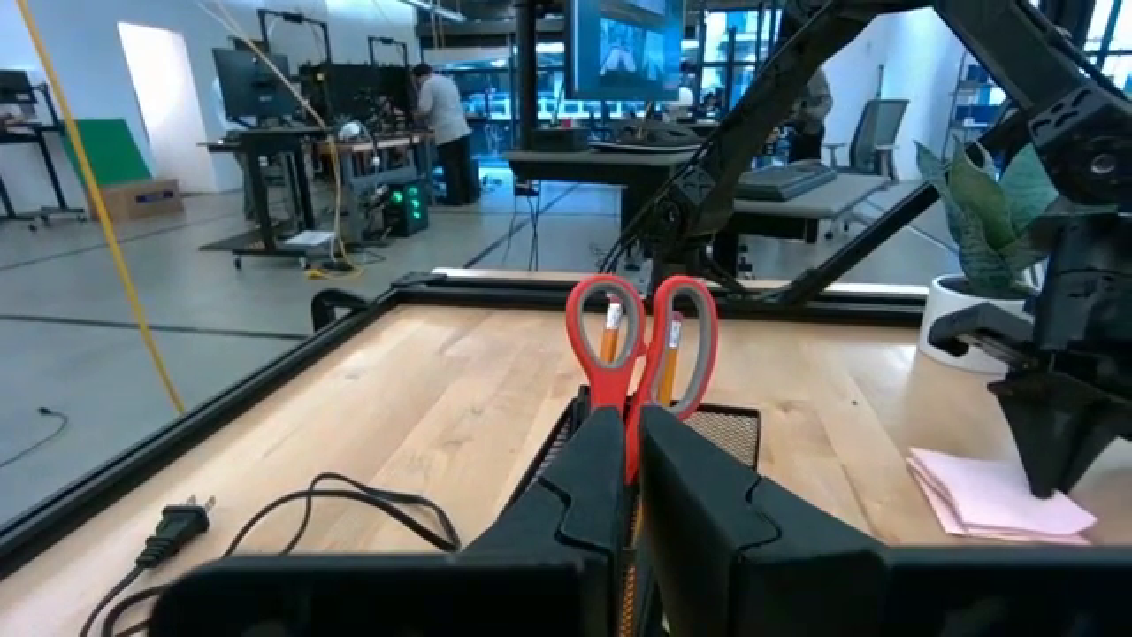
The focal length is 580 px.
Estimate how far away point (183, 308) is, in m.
3.241
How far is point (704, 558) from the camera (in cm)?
6.8
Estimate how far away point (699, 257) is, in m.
0.715
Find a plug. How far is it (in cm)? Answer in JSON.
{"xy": [183, 524], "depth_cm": 34.6}
